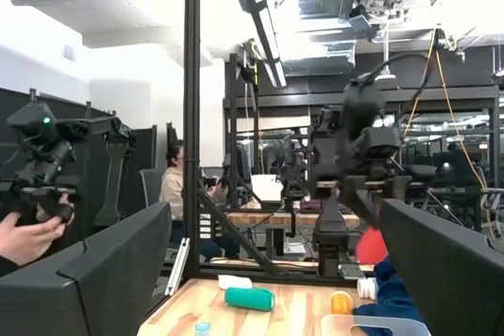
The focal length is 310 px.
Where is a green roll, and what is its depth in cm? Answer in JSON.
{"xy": [246, 298], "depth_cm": 61.8}
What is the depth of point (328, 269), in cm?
76.2
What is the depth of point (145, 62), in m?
3.600
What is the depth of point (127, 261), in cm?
7.8
